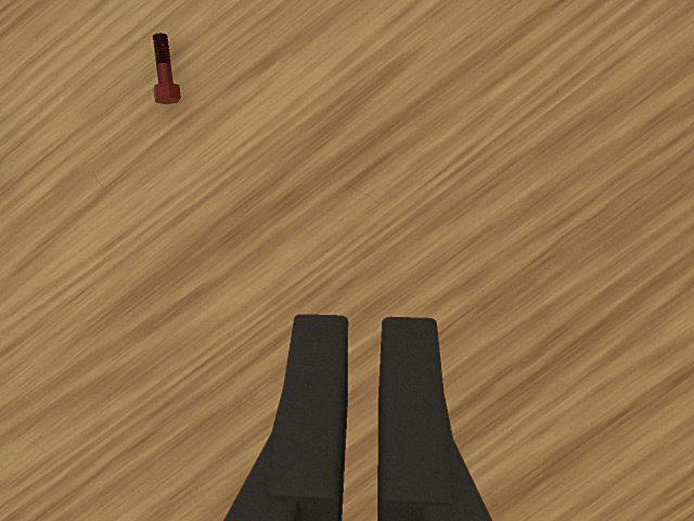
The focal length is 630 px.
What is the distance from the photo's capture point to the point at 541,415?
241mm

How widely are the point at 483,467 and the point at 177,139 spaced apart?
176 millimetres

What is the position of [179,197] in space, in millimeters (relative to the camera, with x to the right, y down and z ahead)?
(-68, -26, 255)

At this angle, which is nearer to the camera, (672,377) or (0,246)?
(672,377)

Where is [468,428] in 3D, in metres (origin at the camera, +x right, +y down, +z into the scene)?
(0.047, 0.064, 0.243)

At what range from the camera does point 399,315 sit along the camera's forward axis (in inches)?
9.70

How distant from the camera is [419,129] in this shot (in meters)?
0.246

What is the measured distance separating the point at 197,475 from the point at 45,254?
0.110m

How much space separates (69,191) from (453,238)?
0.514ft

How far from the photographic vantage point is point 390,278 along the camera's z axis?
247 millimetres

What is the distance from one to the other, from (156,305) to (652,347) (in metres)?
0.193

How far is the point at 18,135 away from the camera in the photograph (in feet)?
0.858

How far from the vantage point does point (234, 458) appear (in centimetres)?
25.2

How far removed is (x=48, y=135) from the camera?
0.854 ft

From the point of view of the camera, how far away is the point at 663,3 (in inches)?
9.39
